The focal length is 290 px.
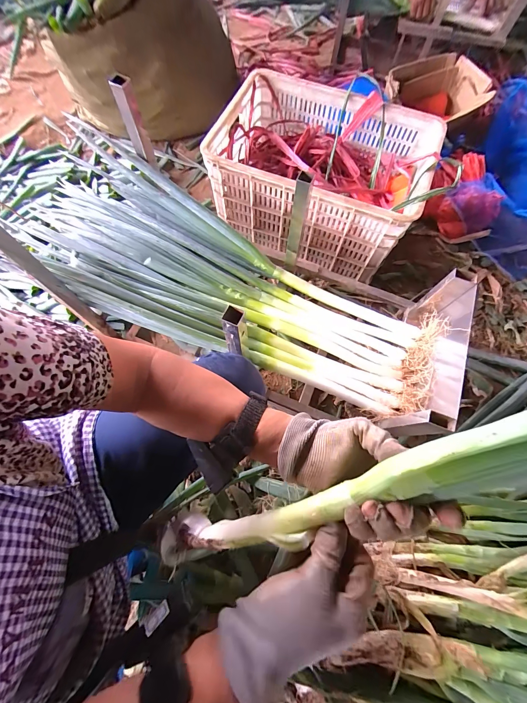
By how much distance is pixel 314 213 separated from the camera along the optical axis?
68.7 centimetres

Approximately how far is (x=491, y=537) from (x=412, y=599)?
0.636ft

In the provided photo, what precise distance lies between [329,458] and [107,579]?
1.006 feet

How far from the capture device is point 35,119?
1079 millimetres

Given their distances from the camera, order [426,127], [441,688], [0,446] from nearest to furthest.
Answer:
[0,446] < [441,688] < [426,127]

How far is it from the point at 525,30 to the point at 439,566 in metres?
1.948

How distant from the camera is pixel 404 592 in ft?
1.730

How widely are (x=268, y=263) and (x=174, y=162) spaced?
0.676 m

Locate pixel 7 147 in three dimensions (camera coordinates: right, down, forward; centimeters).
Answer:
(-94.0, -74.8, 105.0)

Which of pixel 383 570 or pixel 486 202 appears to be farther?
pixel 486 202

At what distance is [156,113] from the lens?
0.920m

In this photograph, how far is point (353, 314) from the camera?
2.121 feet

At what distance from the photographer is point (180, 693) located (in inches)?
8.28

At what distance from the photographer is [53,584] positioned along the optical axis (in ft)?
0.826

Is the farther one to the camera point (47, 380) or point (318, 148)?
point (318, 148)

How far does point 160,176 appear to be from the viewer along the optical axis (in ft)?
1.830

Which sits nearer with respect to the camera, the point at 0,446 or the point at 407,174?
the point at 0,446

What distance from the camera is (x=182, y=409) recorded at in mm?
293

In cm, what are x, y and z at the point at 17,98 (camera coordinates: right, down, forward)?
(-95.0, -97.5, 110.6)

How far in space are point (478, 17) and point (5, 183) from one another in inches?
67.80

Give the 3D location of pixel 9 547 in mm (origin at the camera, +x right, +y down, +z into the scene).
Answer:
(-180, 138, 202)

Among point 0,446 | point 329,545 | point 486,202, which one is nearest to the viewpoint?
point 0,446

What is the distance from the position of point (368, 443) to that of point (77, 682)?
395 mm
